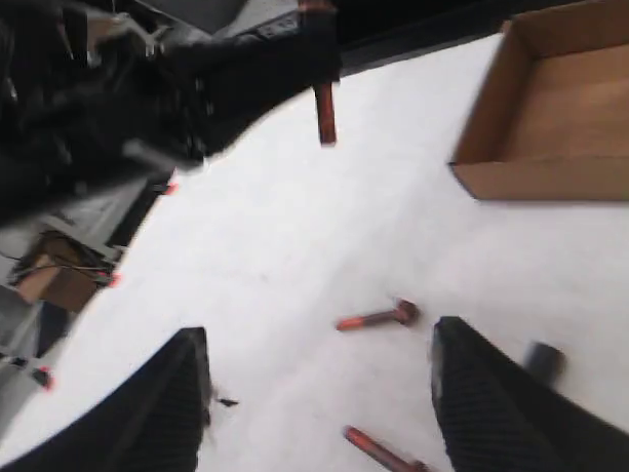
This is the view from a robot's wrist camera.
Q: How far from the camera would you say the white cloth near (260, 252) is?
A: Around 21.3 inches
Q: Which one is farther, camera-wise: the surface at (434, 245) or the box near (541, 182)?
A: The surface at (434, 245)
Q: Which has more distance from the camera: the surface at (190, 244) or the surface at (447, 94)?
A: The surface at (190, 244)
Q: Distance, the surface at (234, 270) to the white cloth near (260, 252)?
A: Around 1.5 inches
